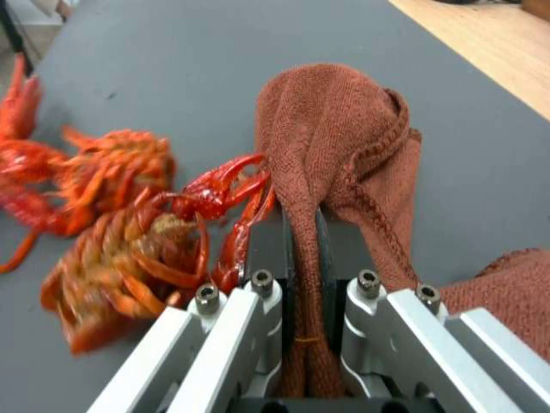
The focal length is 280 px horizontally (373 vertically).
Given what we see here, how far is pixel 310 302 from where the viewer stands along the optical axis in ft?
0.355

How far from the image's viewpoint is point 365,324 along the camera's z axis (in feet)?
0.280

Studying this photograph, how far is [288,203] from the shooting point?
128 millimetres

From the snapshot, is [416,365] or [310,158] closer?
[416,365]

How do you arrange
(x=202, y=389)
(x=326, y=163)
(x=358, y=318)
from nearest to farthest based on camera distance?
(x=202, y=389) < (x=358, y=318) < (x=326, y=163)

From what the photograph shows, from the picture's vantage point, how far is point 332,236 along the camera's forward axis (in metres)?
0.108

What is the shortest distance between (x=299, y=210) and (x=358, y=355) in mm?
53

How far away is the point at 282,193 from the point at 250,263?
40mm

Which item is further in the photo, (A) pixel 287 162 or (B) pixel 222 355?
(A) pixel 287 162

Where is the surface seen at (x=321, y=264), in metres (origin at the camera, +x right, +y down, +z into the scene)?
(0.018, 0.017, 0.111)

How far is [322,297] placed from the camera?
0.105 meters

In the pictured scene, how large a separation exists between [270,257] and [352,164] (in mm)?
62

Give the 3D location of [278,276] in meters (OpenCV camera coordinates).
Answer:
(0.001, 0.018, 0.095)

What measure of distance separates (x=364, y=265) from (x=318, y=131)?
0.229 ft

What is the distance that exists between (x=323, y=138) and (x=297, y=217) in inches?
1.54

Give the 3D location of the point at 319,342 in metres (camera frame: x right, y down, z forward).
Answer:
(0.016, 0.037, 0.103)

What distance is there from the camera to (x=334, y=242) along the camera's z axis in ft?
0.345

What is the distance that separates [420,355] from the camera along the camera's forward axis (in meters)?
0.065

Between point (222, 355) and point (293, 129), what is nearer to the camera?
point (222, 355)

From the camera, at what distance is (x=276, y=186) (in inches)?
5.32

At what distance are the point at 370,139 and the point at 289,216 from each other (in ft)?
0.188

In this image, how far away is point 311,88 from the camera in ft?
0.511

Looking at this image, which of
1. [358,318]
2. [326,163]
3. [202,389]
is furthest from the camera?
[326,163]
